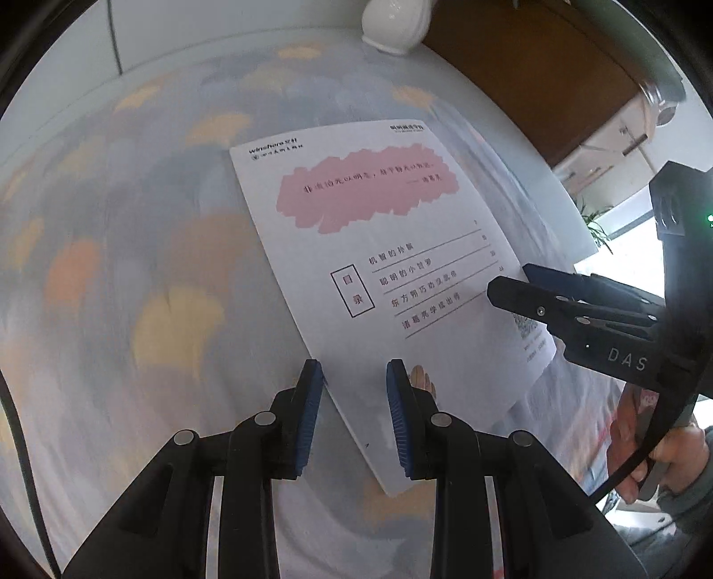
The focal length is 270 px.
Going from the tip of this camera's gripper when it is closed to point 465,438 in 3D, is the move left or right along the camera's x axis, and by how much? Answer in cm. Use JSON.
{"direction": "right", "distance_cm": 3.3}

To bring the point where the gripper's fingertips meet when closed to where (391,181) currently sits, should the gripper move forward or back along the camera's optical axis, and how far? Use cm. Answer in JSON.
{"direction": "forward", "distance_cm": 3.9}

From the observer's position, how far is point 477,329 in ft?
0.524

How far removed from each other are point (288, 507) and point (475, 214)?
22.3cm

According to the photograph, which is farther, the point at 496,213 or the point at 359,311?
the point at 496,213

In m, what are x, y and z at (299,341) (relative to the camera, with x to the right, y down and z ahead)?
(-0.026, 0.021, 0.128)

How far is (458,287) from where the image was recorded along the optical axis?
6.30 inches

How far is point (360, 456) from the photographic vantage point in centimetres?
12.0

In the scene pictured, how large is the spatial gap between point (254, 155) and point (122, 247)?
99 mm

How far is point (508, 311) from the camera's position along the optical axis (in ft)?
0.551

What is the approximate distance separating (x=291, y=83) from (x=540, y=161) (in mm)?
312

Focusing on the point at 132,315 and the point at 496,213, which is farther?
the point at 496,213

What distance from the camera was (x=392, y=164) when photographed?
174 mm

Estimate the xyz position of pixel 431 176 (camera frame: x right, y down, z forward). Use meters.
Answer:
(0.057, -0.089, 0.182)

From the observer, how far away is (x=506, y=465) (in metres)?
0.063

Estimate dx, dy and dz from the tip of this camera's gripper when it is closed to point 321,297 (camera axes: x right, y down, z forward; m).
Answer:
(-0.016, -0.034, 0.005)

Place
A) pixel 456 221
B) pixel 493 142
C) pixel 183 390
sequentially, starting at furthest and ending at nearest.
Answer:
pixel 493 142
pixel 456 221
pixel 183 390

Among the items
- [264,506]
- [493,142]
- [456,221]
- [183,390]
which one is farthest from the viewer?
[493,142]

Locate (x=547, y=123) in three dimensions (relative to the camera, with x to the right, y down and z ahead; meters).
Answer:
(0.248, -0.223, 0.230)

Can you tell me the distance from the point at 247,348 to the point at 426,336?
94 mm

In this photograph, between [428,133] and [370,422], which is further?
[428,133]

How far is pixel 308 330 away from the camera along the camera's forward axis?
0.426ft

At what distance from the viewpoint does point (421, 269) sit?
0.156m

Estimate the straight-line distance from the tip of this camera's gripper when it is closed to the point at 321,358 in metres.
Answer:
0.016

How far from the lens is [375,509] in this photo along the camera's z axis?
114 millimetres

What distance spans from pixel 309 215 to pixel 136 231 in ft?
0.346

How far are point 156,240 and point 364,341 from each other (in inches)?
5.02
